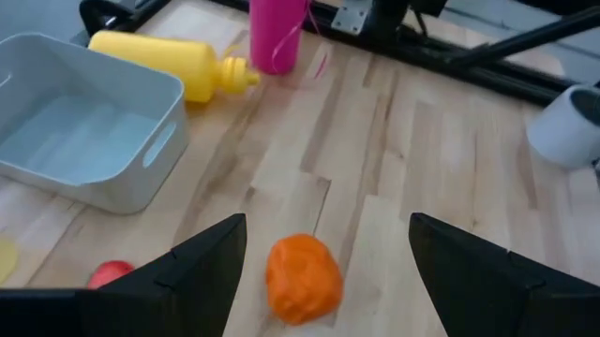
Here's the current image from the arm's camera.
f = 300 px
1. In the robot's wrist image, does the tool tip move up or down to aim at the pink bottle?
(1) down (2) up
(2)
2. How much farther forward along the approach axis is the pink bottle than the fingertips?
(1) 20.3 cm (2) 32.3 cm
(2)
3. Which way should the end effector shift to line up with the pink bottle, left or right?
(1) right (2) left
(2)
